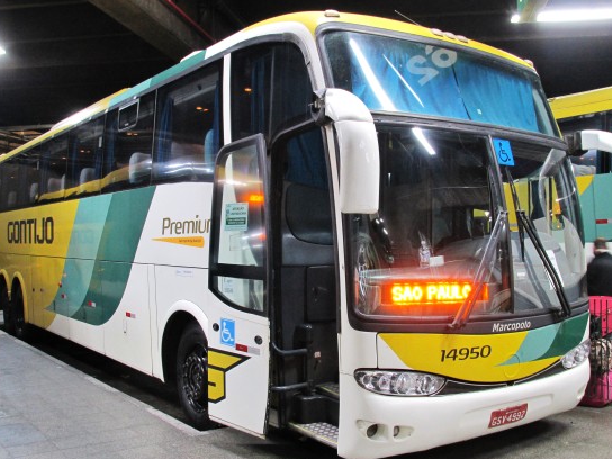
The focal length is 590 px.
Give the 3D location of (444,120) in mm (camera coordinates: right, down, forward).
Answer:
(1043, -814, 4429)

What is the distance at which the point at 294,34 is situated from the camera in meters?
4.57

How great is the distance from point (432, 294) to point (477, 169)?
42.7 inches

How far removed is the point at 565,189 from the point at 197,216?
3.37 m

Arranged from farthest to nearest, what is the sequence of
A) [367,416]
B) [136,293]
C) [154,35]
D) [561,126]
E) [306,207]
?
[154,35], [561,126], [136,293], [306,207], [367,416]

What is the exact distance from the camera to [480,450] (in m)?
4.90

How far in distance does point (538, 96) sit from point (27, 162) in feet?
31.5

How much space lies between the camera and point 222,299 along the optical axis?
5.15m

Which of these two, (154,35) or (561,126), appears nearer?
(561,126)

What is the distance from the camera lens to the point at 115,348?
24.9ft

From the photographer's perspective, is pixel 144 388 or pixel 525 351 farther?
pixel 144 388

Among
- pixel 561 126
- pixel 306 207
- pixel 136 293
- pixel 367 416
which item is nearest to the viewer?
pixel 367 416

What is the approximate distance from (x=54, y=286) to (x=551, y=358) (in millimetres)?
7935

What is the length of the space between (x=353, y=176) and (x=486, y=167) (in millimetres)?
1410

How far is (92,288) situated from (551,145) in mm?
6180

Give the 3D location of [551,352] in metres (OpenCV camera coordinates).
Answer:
(1.93, 0.97, 4.60)

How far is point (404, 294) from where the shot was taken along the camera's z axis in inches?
161

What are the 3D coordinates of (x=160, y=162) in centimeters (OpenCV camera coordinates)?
(-159, -73, 652)

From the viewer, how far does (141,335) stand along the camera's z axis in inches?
271

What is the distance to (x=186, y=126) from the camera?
6.20 m

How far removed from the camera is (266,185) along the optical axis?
4.67 m

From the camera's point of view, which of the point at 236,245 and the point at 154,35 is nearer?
the point at 236,245

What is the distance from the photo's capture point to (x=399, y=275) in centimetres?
413
